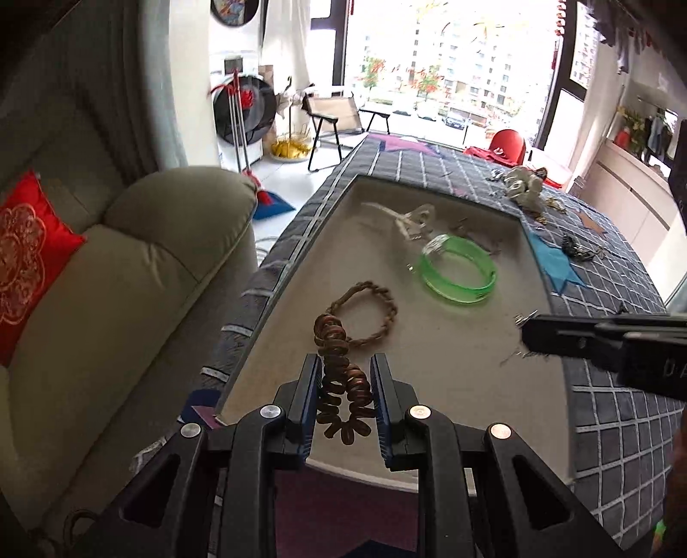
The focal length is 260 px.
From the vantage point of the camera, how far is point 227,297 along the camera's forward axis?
1.565 feet

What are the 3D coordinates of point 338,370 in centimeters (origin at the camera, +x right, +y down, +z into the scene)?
(-0.4, 3.5, 11.8)

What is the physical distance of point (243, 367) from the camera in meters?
0.136

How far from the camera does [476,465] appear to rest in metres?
0.062

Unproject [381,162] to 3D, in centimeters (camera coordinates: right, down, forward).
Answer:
(6.1, -22.9, 42.1)

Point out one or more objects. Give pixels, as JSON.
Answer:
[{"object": "brown bead bracelet", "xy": [341, 378]}]

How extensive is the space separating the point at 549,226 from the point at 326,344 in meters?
0.437

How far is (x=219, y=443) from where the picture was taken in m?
0.066

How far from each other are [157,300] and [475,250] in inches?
17.25

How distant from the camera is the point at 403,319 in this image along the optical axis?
0.196 meters

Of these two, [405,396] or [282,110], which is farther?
[282,110]

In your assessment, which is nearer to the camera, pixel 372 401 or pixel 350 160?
pixel 372 401

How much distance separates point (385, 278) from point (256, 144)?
195.0 centimetres

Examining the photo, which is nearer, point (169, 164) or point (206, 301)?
point (206, 301)

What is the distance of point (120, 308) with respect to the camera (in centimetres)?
29.8

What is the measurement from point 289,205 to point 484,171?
102.8 centimetres

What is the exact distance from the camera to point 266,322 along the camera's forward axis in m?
0.156

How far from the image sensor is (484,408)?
0.495ft
